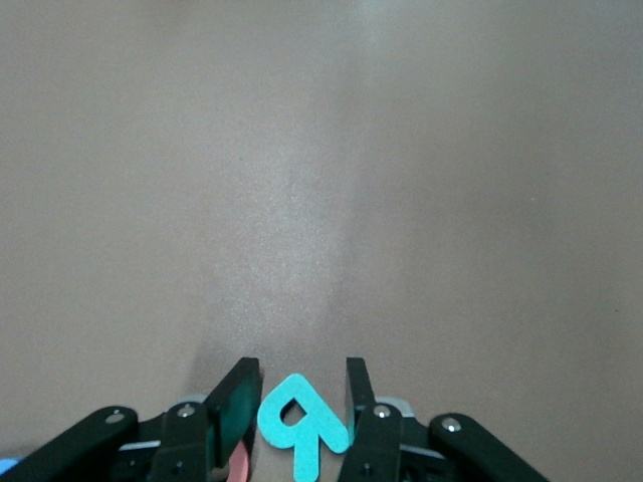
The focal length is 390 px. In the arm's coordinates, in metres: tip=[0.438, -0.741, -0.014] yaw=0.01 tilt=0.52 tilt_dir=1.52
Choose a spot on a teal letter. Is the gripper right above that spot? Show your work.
Teal letter: pixel (301, 427)
Where the gripper would land: (300, 392)
Error right in the picture ≈ 0.001 m
Error up in the picture ≈ -0.013 m
Picture right, in the arm's axes = (cos(yaw), sin(yaw)) = (cos(0.01), sin(0.01)) = (1.000, 0.010)
Picture up, in the arm's axes = (-sin(yaw), cos(yaw)) = (-0.010, 1.000)
Move = error right × picture right + error up × picture up = 0.001 × (1.000, 0.010) + (-0.013) × (-0.010, 1.000) = (0.001, -0.013) m
Target = tip + move = (0.438, -0.741) + (0.001, -0.013) = (0.439, -0.754) m
Length of the move = √(0.001² + (-0.013)²) = 0.013 m
Lined up (within 0.02 m)? 0.013 < 0.02, so yes
